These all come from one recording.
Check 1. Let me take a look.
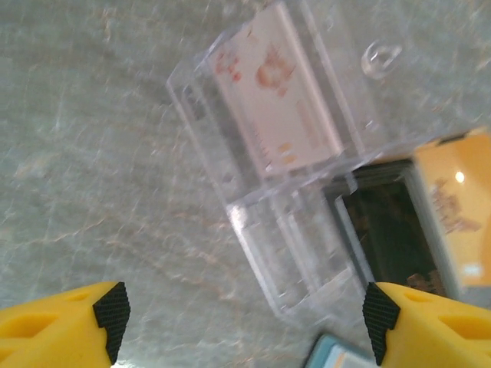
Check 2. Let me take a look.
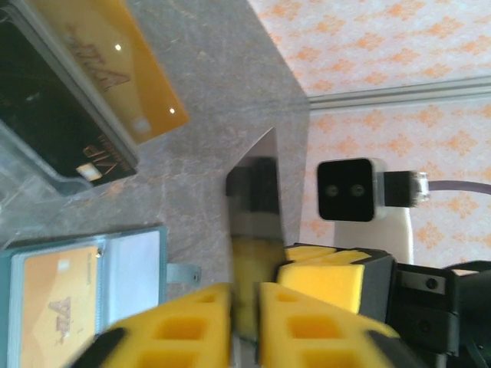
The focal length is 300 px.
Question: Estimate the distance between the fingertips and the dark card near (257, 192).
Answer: approx. 33mm

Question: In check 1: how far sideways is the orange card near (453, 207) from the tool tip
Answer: 113mm to the right

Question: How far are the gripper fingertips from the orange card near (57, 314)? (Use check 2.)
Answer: approx. 191mm

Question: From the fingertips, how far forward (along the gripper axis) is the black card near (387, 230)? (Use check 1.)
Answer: approx. 77mm

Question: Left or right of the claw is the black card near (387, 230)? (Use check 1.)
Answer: right

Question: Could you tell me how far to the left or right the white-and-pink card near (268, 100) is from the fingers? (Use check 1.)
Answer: 13mm to the right

